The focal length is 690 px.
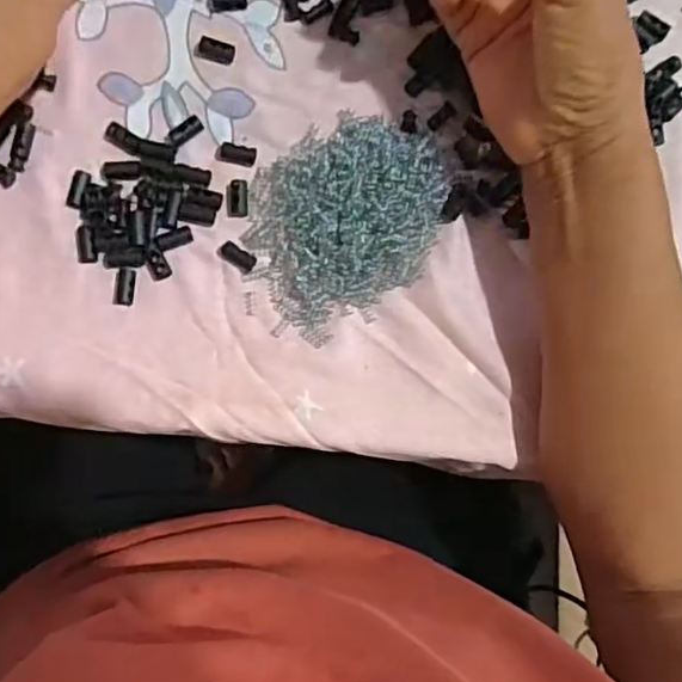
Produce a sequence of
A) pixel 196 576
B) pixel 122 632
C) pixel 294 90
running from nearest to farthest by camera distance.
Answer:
pixel 122 632
pixel 196 576
pixel 294 90

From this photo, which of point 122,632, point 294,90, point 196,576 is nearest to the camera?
point 122,632

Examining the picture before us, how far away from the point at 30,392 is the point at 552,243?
10.91 inches

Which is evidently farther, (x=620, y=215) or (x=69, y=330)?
(x=69, y=330)

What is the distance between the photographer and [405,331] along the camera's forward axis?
1.231 ft

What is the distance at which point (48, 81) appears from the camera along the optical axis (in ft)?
1.256

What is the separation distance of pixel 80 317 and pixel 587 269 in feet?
0.843

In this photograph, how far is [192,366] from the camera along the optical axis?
1.210ft

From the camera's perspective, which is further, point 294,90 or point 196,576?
point 294,90

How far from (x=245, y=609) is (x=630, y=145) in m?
0.272

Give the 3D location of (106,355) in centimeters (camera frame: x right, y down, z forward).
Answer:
(-12.5, 0.9, 36.8)

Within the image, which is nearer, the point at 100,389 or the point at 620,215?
the point at 620,215

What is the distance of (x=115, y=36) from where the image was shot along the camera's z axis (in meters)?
0.388

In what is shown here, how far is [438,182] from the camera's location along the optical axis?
37.2 cm

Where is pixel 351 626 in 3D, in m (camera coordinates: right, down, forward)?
(0.005, 0.129, 0.300)

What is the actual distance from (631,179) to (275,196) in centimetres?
17.4

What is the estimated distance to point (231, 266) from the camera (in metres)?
0.375

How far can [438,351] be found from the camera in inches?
14.75

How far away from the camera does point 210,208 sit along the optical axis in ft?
1.240

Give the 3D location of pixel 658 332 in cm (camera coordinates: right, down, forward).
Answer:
(14.4, -0.3, 31.6)

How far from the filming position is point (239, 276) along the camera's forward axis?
375 millimetres

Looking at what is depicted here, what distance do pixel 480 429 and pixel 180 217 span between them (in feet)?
0.643
